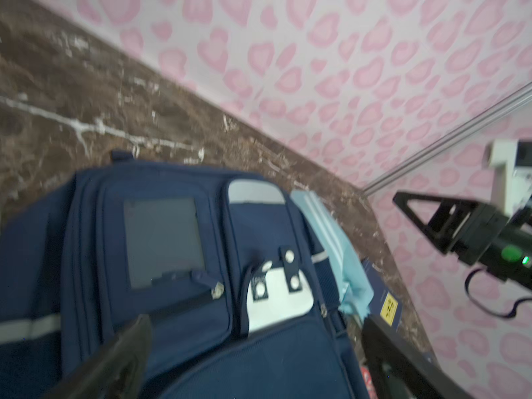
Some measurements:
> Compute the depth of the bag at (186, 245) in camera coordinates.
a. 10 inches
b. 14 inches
a
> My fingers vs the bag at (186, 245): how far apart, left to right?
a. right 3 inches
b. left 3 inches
b
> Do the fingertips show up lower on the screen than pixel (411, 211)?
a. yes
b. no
a
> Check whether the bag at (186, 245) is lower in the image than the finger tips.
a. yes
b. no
b
